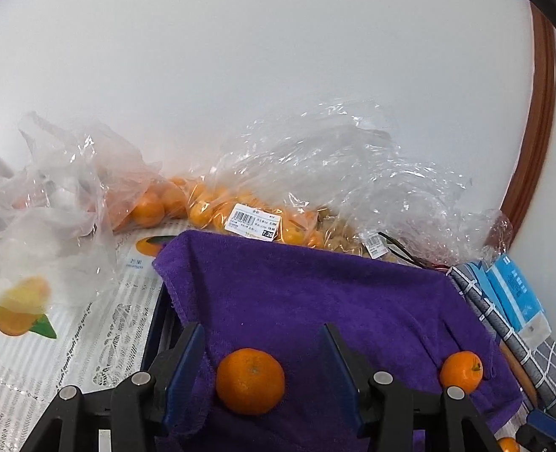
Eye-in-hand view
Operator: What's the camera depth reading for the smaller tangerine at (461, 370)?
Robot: 15.3 cm
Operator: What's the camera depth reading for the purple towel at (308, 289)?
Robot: 24.6 cm
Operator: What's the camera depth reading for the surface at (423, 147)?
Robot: 40.3 cm
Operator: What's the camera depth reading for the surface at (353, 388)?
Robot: 6.9 cm
